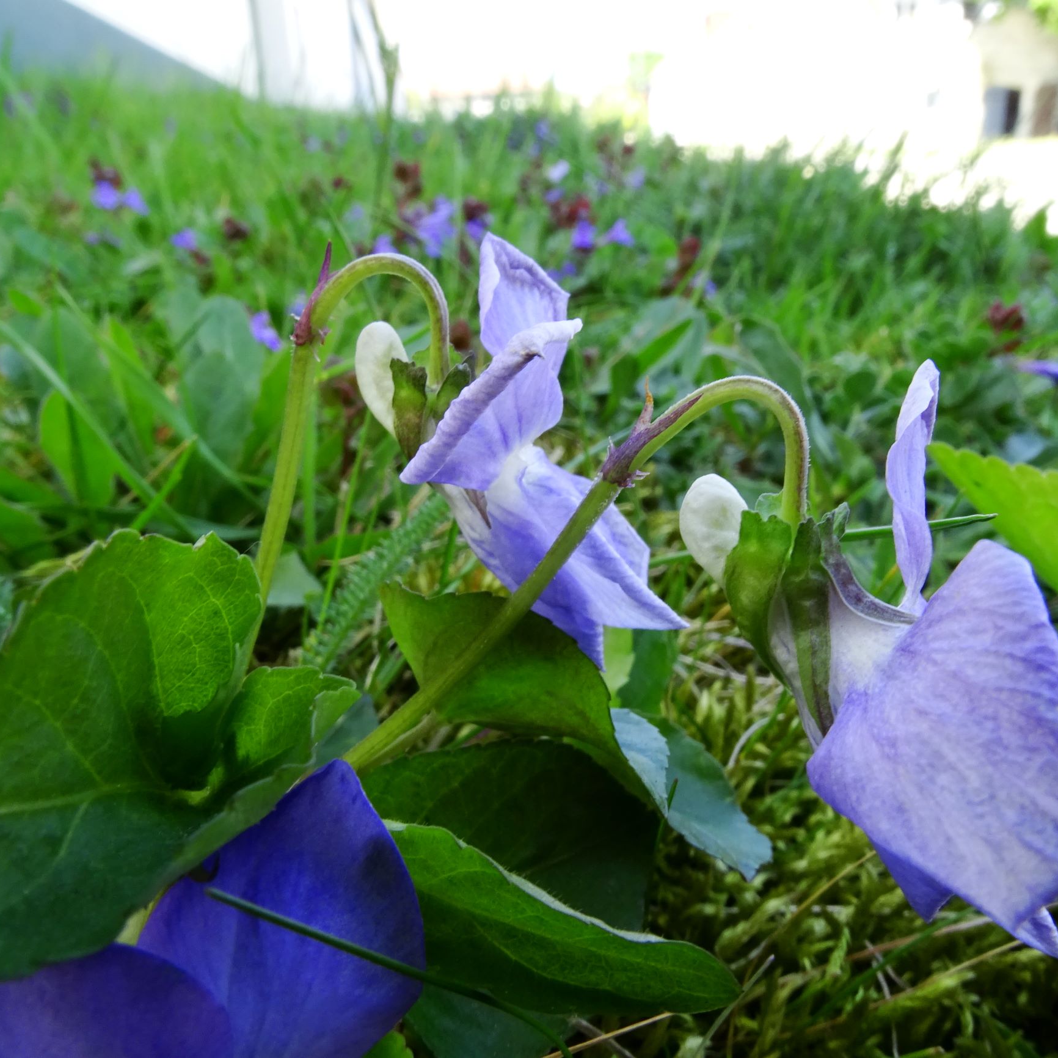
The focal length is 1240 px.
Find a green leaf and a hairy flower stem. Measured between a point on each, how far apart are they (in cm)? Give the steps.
Green leaf: at (543, 941), depth ≈ 5.8 cm
Hairy flower stem: at (577, 536), depth ≈ 6.0 cm
Gap across the image ≈ 1.9 cm
Depth gap = 6.0 - 5.8 = 0.2 cm
Distance = √(gap across the image² + depth gap²) = √(1.9² + 0.2²) = 1.9 cm
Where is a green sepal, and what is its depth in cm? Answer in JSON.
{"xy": [408, 404], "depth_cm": 6.6}
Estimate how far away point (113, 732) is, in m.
0.05
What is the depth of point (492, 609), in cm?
6.5
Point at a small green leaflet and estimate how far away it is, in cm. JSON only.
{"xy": [567, 710], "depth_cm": 6.4}
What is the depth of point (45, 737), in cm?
5.1
